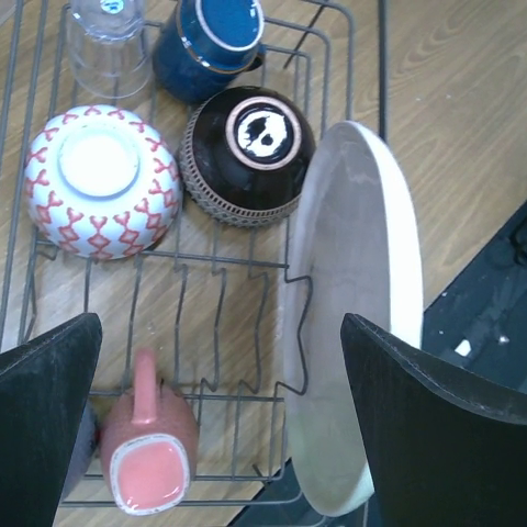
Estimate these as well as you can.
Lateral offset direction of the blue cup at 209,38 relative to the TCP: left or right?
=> left
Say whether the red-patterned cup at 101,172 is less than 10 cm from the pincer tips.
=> No.
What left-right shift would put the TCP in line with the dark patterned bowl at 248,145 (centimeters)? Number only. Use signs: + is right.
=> +1.4
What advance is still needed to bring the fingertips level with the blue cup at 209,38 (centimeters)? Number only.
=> 21.2
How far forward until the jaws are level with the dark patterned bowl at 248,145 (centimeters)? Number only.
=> 17.4
